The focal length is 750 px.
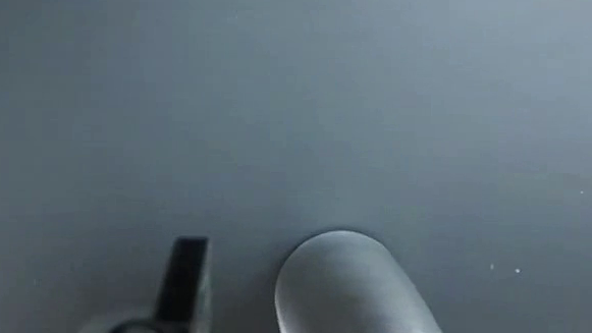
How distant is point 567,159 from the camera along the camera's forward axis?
55.5cm

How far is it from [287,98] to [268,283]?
138 mm

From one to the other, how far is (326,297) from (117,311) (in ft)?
0.623

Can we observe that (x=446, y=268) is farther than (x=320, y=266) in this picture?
Yes

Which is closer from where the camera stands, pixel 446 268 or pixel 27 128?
pixel 27 128

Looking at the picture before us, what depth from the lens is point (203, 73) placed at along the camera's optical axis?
1.725 feet

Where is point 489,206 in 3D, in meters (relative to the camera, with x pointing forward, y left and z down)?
(0.557, -0.143, 0.030)

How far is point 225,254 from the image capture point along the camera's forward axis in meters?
0.546

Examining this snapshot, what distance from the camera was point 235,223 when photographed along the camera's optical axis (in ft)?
1.782

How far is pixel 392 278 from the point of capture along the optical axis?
1.537 ft

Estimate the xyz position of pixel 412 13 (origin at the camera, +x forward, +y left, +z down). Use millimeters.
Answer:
(530, -81, -107)

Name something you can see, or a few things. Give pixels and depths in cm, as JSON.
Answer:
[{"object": "flusk", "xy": [357, 304], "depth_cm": 40.6}]

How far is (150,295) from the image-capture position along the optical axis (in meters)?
0.546

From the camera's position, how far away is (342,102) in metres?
0.536

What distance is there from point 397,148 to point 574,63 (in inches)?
5.48

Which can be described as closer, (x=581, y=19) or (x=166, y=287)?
(x=166, y=287)

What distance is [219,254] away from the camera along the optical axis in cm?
54.6

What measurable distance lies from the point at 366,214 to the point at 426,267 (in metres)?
0.062
